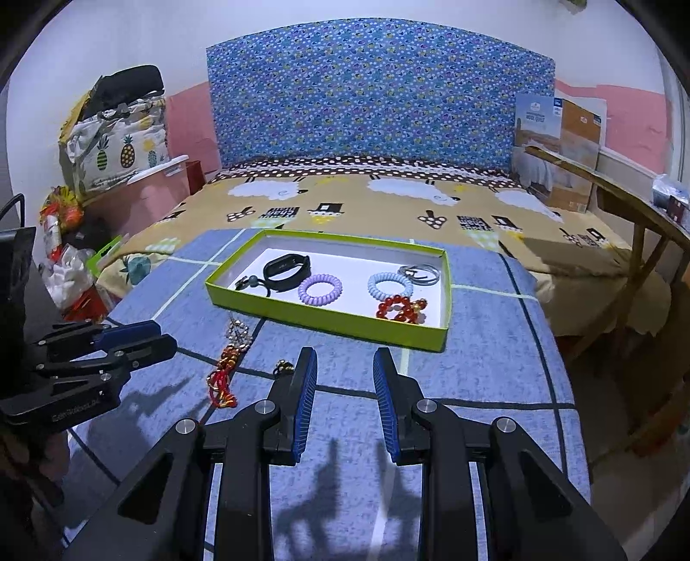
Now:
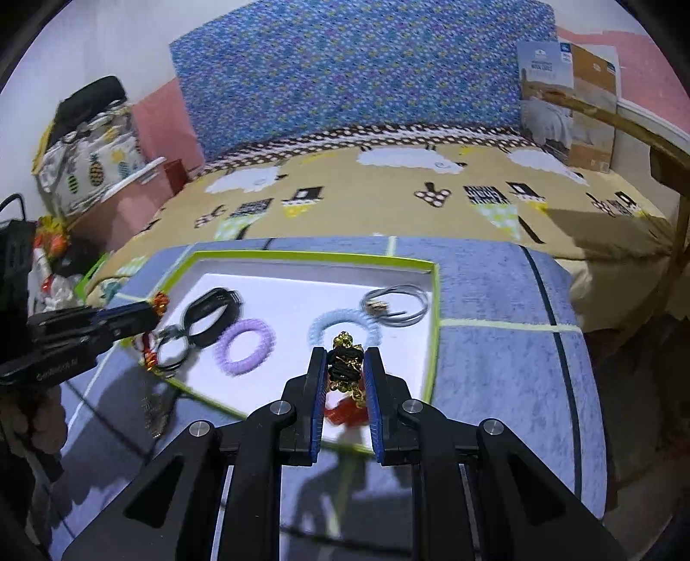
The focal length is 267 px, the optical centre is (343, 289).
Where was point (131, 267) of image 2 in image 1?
[163, 245]
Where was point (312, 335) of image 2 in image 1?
[370, 286]
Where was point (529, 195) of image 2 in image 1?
[509, 226]
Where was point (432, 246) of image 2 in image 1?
[438, 247]
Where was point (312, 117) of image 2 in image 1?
[327, 142]
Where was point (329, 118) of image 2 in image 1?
[343, 145]
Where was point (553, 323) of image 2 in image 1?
[518, 293]
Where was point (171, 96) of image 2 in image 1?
[197, 99]
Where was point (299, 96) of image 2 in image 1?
[319, 121]
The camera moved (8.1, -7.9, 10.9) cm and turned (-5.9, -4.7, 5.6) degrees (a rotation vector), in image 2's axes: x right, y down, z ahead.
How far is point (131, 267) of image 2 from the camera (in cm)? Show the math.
Same point in image 1: (163, 245)
Lens distortion: too large to triangulate
Depth by eye ≈ 50.5 cm
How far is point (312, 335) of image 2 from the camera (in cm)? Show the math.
Same point in image 1: (370, 286)
Lens distortion: small
With the camera's turn undone = (370, 286) rotated by (5.9, 4.7, -5.6) degrees = (391, 254)
Shift in y = 254 - 335 = -81 px
Pixels from centre = 254 - 289 = -35 px
Depth = (focal length × move down - pixels from centre × move ahead) / shift = (267 × (-7.9) - (-35) × 10.9) / (-81) = (-2109.3 - (-381.5)) / (-81) = -1727.8 / (-81) = 21.3 cm
